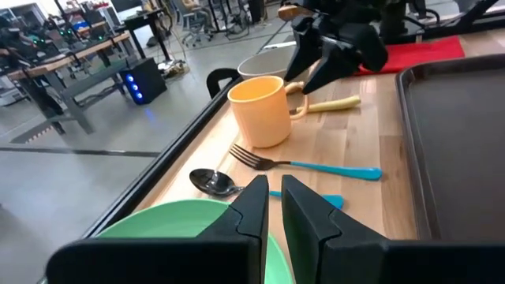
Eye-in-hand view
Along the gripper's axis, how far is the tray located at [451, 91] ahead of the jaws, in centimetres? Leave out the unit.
30.2
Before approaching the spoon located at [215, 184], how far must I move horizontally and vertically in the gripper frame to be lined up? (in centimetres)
left 6.2 / down 10.6
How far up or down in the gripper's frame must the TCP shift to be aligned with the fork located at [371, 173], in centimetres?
down 7.7
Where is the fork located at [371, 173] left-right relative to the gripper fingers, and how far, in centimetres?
right 12.4
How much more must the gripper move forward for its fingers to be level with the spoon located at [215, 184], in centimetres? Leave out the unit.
19.8
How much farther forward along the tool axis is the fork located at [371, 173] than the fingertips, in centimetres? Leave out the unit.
16.9
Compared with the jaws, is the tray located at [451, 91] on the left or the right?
right
